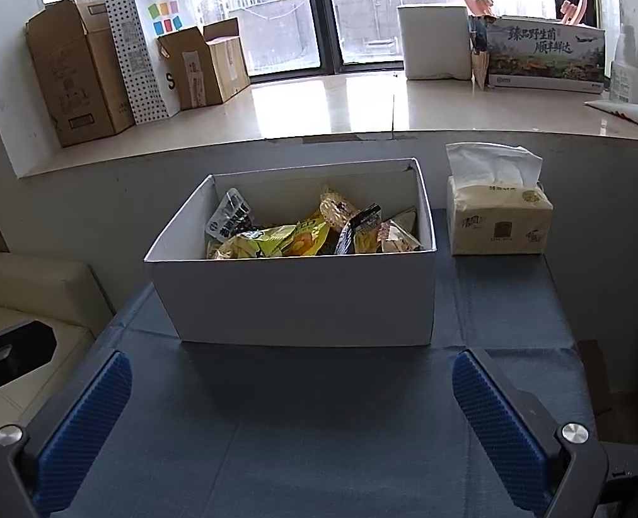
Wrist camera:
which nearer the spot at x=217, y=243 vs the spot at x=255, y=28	The spot at x=217, y=243
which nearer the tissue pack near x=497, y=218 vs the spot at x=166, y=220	The tissue pack near x=497, y=218
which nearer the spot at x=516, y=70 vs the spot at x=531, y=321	The spot at x=531, y=321
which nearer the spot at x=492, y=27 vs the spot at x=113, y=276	The spot at x=492, y=27
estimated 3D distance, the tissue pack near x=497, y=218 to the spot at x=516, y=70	47.9 cm
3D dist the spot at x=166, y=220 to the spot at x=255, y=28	67.9 cm
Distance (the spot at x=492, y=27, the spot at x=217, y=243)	70.3 cm
